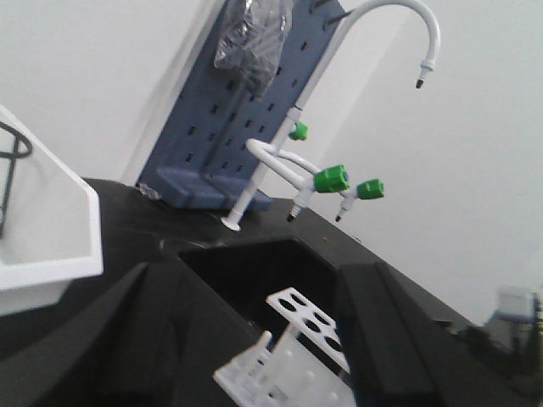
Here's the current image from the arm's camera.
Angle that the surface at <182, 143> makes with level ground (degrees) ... 89
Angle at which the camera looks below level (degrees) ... 13
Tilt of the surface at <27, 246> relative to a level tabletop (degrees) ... 85
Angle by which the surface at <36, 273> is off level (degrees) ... 53
